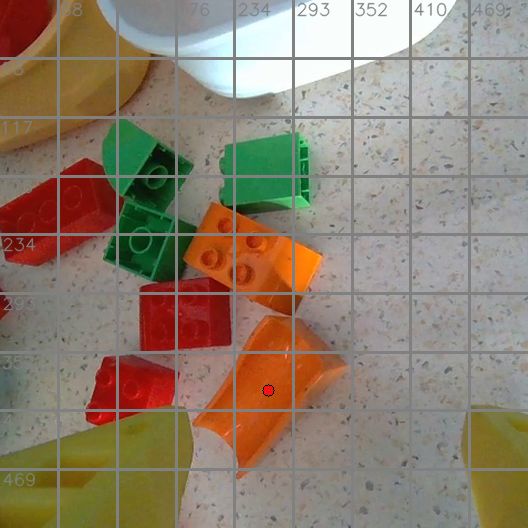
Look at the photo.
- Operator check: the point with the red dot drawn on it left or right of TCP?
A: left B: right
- A
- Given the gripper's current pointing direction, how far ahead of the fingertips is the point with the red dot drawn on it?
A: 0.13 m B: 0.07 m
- B
